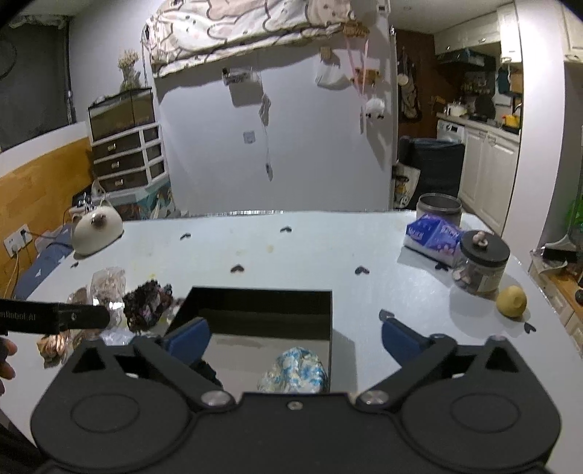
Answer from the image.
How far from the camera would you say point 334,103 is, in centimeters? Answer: approx. 106.3 centimeters
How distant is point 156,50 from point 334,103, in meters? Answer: approx. 0.893 meters
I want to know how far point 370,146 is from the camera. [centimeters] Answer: approx. 115.8 centimeters
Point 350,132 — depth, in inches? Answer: approx. 44.5 inches
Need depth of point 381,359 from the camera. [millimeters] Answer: approx. 321 millimeters
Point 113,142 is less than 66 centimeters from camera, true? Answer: no
